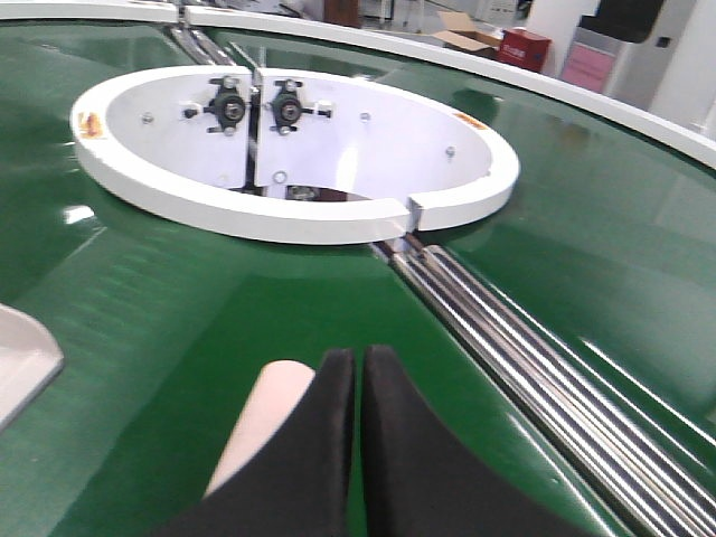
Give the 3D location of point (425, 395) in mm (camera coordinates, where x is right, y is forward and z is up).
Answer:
(55, 445, -116)

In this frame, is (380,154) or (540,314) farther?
(380,154)

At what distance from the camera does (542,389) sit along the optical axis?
1.568 ft

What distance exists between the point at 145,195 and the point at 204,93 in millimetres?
438

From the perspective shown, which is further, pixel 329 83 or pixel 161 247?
pixel 329 83

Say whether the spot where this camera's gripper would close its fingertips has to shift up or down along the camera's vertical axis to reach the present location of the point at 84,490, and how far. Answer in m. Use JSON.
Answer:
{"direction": "down", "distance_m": 0.115}

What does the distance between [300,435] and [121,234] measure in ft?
1.75

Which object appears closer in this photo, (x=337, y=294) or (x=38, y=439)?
(x=38, y=439)

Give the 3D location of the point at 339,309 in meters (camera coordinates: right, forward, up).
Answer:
(-0.017, 0.522, -0.055)

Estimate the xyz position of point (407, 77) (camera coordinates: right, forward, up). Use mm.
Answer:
(126, 1379, 430)

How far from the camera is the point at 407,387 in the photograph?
105 mm

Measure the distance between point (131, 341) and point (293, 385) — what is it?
166 mm

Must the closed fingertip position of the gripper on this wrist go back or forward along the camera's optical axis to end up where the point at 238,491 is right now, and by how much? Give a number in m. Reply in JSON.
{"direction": "back", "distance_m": 0.047}

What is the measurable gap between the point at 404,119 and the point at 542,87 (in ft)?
1.85

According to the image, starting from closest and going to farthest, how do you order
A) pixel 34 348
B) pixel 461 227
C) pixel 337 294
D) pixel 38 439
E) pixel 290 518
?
pixel 290 518 → pixel 38 439 → pixel 34 348 → pixel 337 294 → pixel 461 227

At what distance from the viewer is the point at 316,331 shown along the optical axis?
490 millimetres

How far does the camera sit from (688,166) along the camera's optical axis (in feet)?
3.68

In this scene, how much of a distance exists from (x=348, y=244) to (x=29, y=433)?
356 mm

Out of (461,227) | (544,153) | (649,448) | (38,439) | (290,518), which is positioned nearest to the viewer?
(290,518)

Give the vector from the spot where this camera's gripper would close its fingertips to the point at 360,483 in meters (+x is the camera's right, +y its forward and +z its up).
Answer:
(0.002, 0.263, -0.131)

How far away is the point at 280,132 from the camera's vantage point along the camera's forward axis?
109.9cm

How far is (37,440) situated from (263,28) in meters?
1.37

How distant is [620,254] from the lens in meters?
0.73

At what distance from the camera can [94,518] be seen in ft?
1.08

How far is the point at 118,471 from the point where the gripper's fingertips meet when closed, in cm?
30.1

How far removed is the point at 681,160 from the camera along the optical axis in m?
1.15

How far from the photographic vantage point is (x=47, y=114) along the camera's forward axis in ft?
2.61
